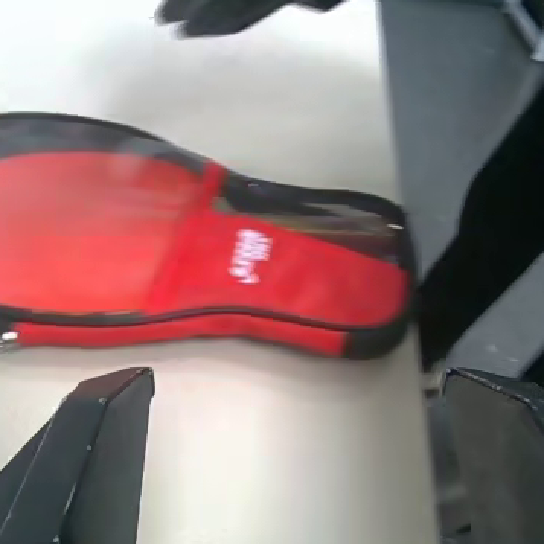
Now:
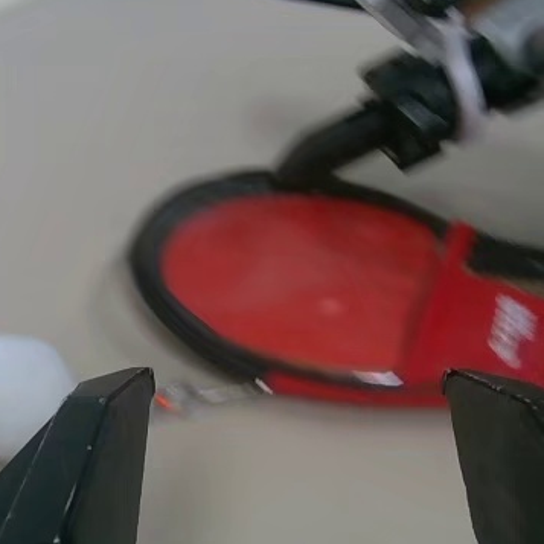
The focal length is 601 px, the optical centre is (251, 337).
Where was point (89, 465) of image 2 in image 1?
on the gripper
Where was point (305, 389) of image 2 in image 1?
[53, 336]
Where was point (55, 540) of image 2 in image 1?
on the gripper
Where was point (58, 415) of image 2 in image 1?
on the gripper
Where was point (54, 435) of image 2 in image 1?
on the gripper
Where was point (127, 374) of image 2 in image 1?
on the gripper
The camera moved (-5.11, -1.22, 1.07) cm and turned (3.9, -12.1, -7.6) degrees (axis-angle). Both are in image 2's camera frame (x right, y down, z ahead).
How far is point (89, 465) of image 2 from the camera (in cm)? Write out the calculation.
In image 1: it moves with the camera, so can't triangulate
Depth by eye ≈ 6.7 cm
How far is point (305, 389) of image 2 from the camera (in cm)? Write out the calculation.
In image 1: (53, 336)
Lens distortion: small
With the camera's turn undone = (53, 336) rotated by (-3.9, 12.1, 7.6) degrees = (185, 359)
Shift in x = 185 - 305 = -120 px
Pixels from centre = 185 - 251 = -66 px
Depth = (focal length * move right - pixels from centre * move ahead) / shift = (601 * (-5.11) - (-66) * 1.07) / (-120) = (-3071.11 - (-70.62)) / (-120) = -3000.49 / (-120) = 25.0 cm
